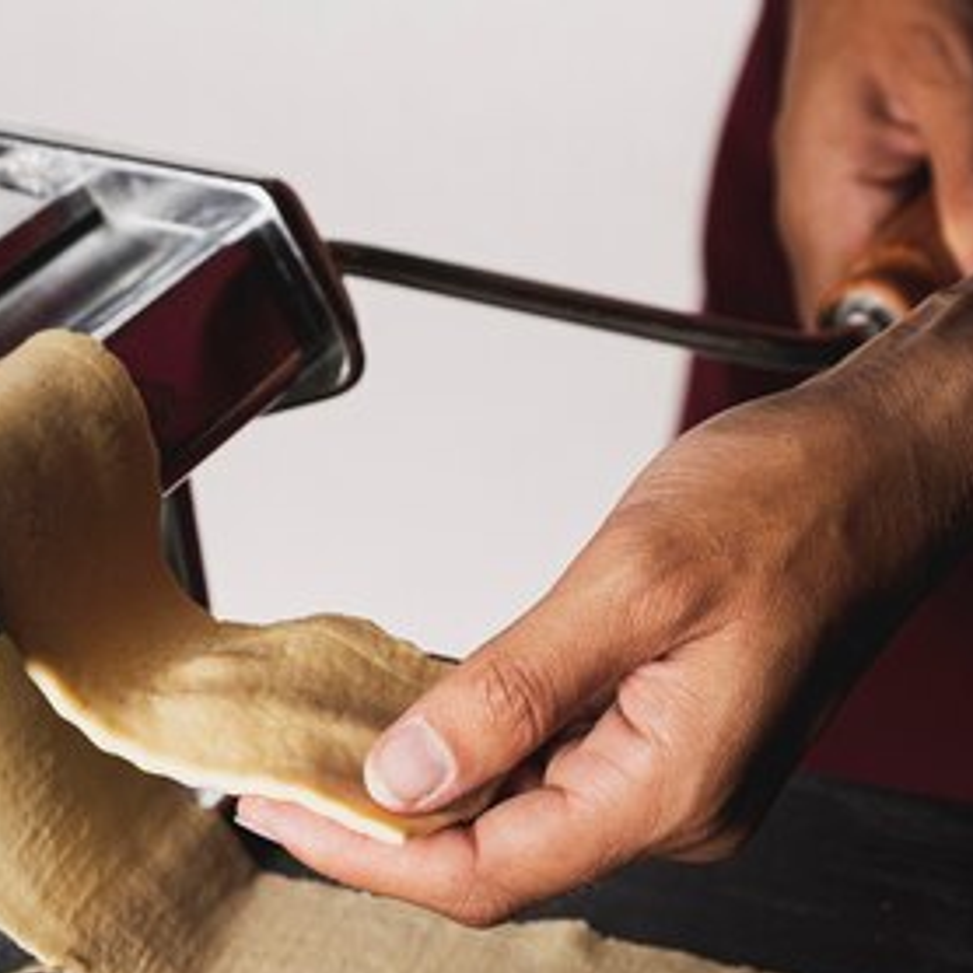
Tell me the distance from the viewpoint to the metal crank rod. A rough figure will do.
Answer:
~92 cm.
